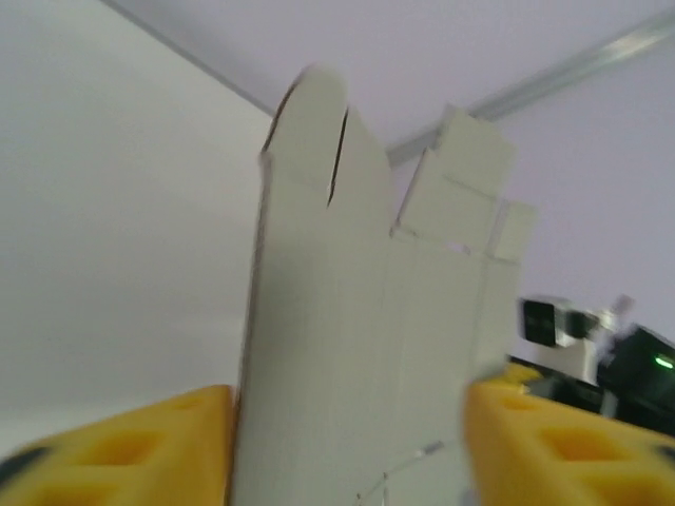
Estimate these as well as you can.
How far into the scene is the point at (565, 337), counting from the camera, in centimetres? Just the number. 33.8
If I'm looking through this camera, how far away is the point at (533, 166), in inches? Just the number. 29.2
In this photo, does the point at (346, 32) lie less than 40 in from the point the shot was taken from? Yes
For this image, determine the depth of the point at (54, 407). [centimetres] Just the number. 28.4
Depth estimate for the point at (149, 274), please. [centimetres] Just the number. 39.1
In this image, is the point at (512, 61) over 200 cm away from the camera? No
